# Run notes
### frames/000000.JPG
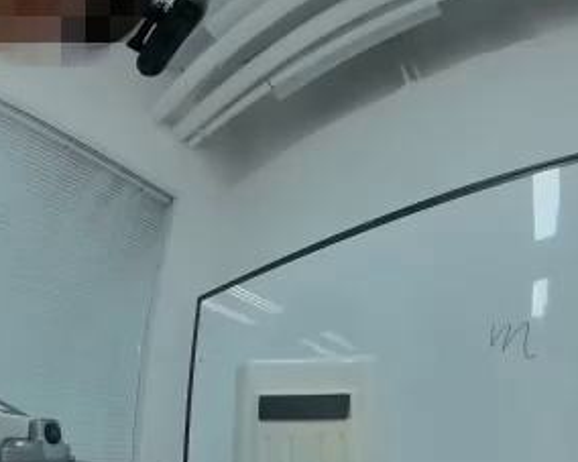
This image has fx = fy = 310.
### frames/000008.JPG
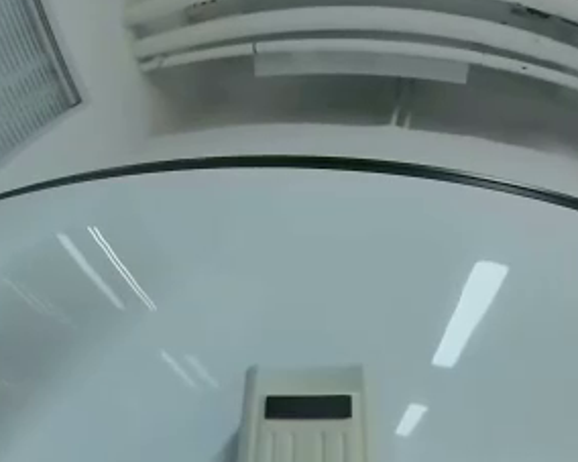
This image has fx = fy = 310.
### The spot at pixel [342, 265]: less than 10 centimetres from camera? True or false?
False

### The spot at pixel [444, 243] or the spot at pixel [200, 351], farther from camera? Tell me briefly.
The spot at pixel [444, 243].

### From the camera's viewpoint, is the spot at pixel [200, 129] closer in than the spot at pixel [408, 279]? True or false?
False

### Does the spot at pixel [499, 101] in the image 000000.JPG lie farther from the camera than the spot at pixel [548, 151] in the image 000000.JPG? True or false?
True

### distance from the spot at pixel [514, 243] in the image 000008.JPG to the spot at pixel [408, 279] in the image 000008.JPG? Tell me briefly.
About 9.9 centimetres.

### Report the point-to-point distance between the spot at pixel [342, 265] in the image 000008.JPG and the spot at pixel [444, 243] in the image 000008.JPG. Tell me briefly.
About 7.9 centimetres, straight-line.

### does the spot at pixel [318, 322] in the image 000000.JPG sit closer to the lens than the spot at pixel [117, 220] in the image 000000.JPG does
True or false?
True

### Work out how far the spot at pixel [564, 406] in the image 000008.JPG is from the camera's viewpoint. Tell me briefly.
Looks like 10.8 centimetres.

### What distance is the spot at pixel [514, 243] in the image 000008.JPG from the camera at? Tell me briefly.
Approximately 20.8 centimetres.

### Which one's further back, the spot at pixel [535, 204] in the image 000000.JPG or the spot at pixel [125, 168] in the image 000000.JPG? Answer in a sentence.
It's the spot at pixel [125, 168] in the image 000000.JPG.

